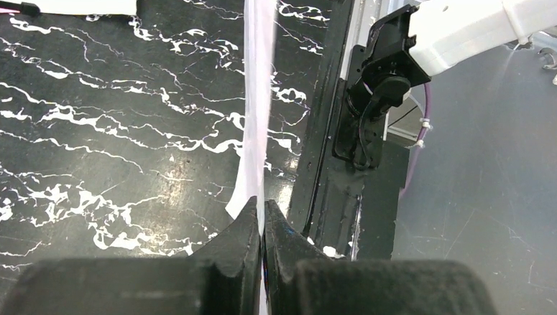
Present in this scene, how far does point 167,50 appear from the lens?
44.2 cm

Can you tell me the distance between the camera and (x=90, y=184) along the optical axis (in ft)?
1.187

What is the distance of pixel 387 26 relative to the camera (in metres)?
0.370

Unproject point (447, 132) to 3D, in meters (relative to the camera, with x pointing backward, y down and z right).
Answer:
(-0.502, -0.040, 0.269)

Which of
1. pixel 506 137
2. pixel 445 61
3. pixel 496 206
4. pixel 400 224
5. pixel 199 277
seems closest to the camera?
pixel 199 277

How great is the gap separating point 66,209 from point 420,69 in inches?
16.90

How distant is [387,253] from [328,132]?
0.607 ft

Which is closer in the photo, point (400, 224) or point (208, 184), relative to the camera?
point (208, 184)

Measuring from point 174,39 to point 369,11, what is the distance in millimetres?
338

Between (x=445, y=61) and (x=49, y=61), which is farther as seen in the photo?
(x=49, y=61)

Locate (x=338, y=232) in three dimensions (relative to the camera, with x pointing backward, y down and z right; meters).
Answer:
(-0.413, 0.099, 0.080)

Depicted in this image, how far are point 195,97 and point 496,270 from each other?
0.491 meters

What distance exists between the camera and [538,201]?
1.637 ft

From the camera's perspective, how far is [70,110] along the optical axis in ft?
1.262

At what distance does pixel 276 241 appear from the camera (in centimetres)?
8.9

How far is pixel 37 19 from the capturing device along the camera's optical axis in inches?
16.27

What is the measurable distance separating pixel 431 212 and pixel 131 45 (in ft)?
1.604

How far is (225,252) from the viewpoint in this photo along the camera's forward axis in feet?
0.260

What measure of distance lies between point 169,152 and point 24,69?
0.709 feet

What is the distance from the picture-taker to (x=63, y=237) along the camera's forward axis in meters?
0.337

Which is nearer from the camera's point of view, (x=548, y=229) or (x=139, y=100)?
(x=139, y=100)

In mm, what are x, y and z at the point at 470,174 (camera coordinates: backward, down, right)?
(-486, 26, 297)

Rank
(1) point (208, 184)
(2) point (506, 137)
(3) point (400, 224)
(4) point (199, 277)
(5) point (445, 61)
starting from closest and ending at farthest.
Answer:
(4) point (199, 277)
(5) point (445, 61)
(1) point (208, 184)
(3) point (400, 224)
(2) point (506, 137)
